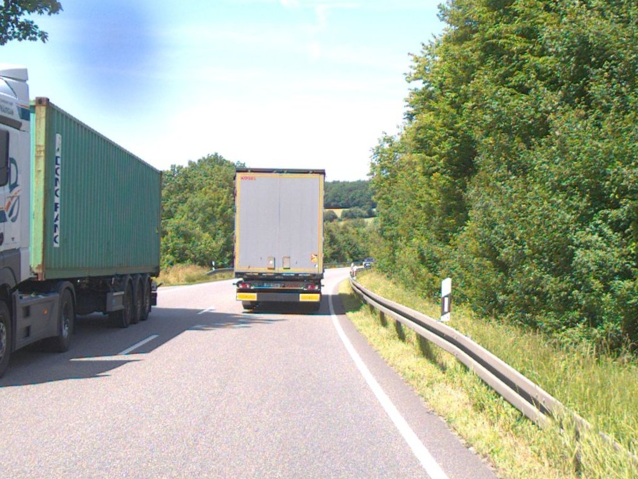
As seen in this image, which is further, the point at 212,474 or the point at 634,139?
the point at 634,139

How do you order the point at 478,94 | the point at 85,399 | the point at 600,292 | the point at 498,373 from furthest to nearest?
the point at 478,94 → the point at 600,292 → the point at 85,399 → the point at 498,373

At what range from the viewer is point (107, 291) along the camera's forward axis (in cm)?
2232

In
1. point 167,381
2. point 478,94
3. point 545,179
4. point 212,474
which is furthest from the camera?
point 478,94

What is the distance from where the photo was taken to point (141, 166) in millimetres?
23462

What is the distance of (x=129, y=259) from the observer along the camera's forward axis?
2195 centimetres

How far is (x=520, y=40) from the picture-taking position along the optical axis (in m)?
18.9

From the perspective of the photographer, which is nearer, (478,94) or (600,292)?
(600,292)

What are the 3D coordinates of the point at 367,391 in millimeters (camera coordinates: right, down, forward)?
(578, 1725, 12010)

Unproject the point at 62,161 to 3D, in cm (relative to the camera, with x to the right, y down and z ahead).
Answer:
(-407, -118, 1595)

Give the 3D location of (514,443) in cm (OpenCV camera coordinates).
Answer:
(159, 158, 819)

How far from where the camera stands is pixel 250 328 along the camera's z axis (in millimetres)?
22890

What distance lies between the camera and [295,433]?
9053mm

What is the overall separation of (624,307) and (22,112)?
8.41 meters

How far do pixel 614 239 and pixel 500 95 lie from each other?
5.56 metres

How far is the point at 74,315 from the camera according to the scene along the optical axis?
657 inches

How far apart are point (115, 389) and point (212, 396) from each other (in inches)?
51.3

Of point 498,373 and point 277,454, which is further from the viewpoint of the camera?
point 498,373

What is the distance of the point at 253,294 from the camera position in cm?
2779

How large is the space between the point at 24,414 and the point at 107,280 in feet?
39.0

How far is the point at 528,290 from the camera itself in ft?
55.9

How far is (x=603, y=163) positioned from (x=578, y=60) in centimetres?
303

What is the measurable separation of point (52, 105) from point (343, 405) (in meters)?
6.88
